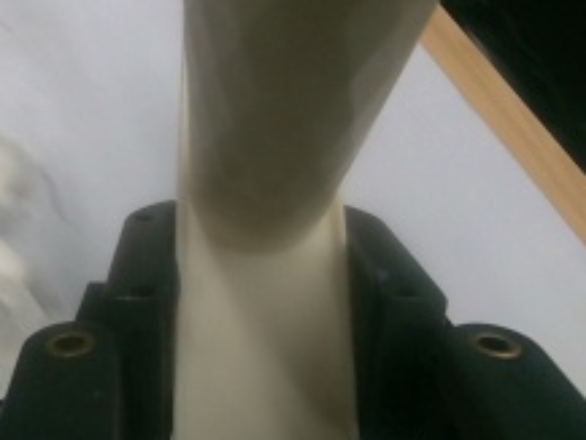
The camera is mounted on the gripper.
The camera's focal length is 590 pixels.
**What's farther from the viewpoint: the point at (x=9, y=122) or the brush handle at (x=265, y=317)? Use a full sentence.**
From the camera's viewpoint, the farther of the point at (x=9, y=122) and the brush handle at (x=265, y=317) is the point at (x=9, y=122).

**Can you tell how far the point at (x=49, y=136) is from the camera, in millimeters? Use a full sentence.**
The distance between the lens and the point at (x=49, y=136) is 239 mm.

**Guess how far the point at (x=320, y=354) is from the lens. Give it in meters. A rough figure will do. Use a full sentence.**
From where the picture was taken, the point at (x=320, y=354) is about 0.09 m away.

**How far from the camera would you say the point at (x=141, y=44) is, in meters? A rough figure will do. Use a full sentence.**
The camera sees the point at (x=141, y=44) at a depth of 0.30 m.

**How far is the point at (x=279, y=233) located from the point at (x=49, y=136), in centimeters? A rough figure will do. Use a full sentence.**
distance from the point at (x=279, y=233) to the point at (x=49, y=136) is roughly 18 cm

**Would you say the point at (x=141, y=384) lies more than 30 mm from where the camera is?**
yes

